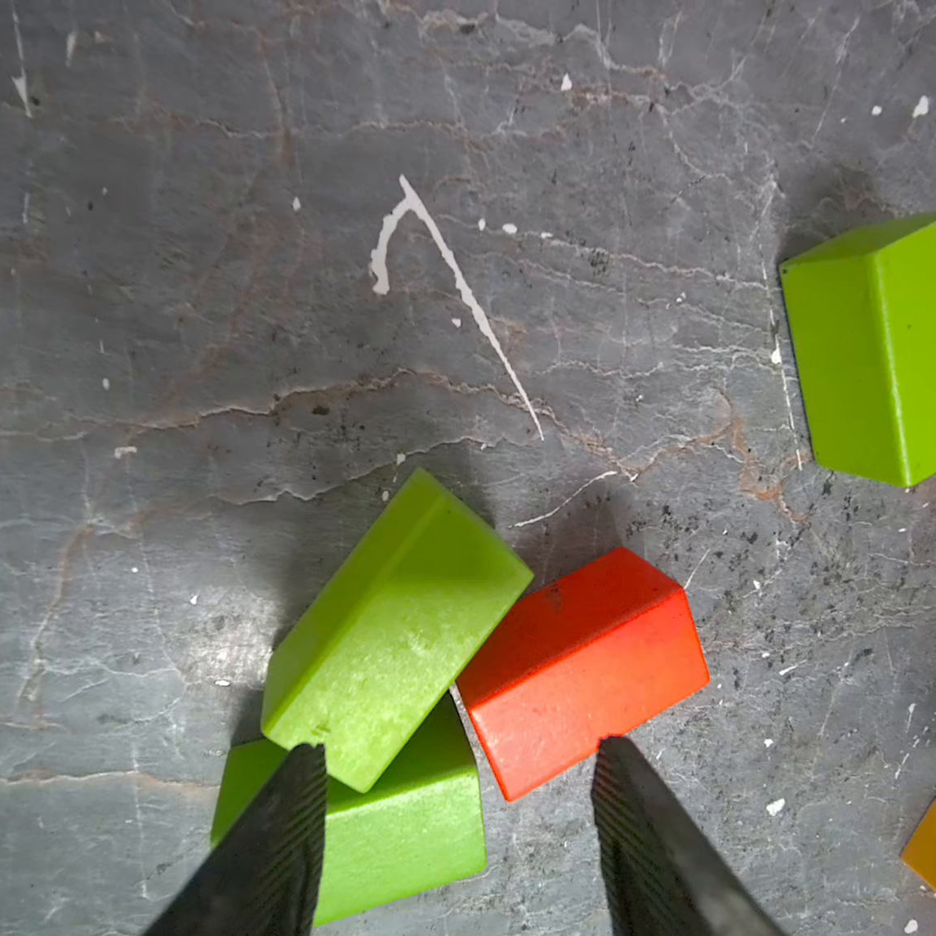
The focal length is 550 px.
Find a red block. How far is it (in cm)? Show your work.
Pixel: (590, 658)
Opposite edges: (473, 726), (686, 598)
Span in the image = sqrt((686 - 473)^2 + (726 - 598)^2) = 249 px
Real span: about 5.9 cm
Distance from the camera = focal length * real span / span in the image = 550 * 5.9 / 249 = 13.0 cm
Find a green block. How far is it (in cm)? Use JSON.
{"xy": [879, 291], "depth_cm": 13.2}
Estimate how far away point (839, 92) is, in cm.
15.1
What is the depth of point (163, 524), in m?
0.130
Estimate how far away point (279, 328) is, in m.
0.128
